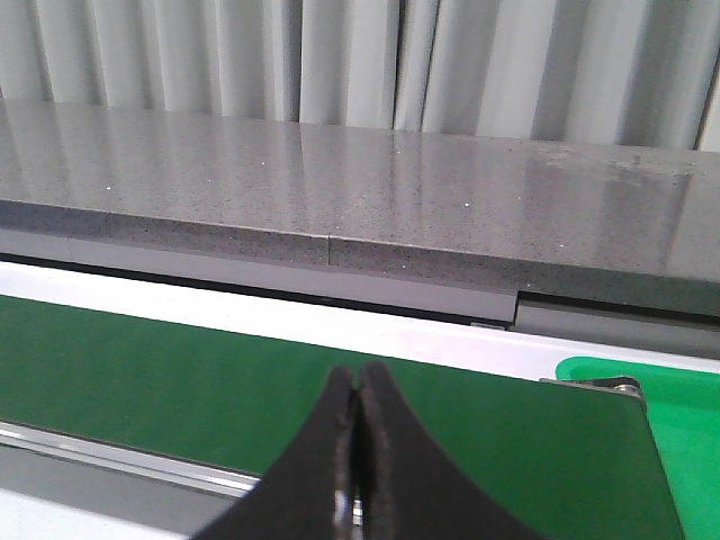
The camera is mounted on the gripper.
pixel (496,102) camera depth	116.7 centimeters
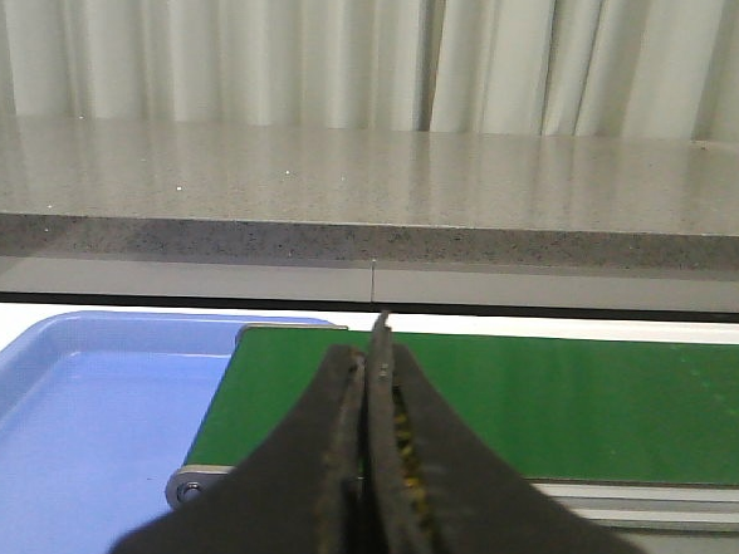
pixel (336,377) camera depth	10.3 centimeters
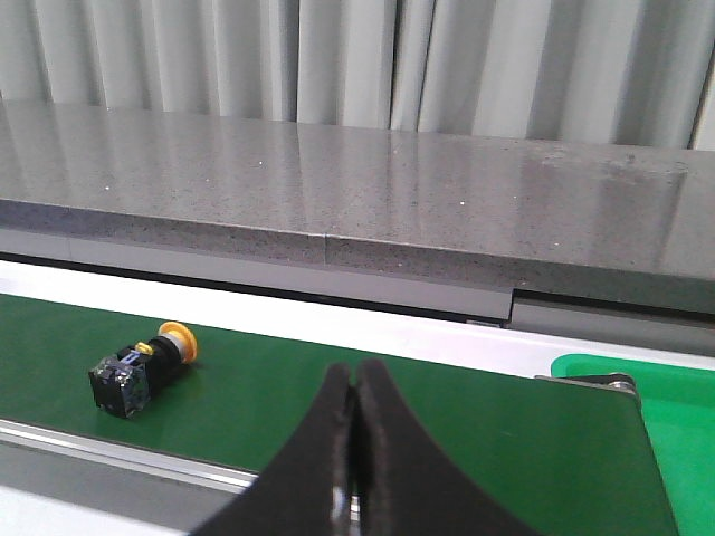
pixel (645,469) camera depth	36.0 centimeters
